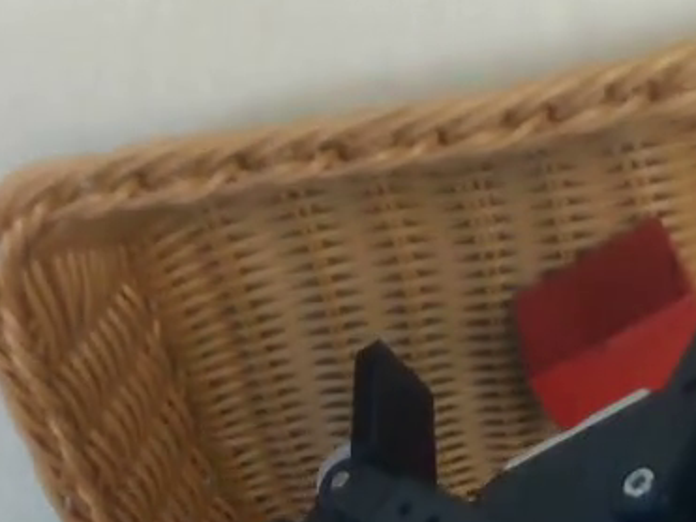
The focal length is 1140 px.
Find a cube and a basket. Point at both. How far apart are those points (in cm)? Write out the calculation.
Cube: at (603, 322), depth ≈ 31.5 cm
Basket: at (124, 378), depth ≈ 33.7 cm
Offset across the image ≈ 13.9 cm
Depth offset = 33.7 - 31.5 = 2.2 cm
Straight-line distance = √(offset across the image² + depth offset²) = √(13.9² + 2.2²) = 14.1 cm
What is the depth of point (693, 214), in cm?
33.9
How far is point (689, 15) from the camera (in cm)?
31.8
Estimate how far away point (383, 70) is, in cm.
32.2
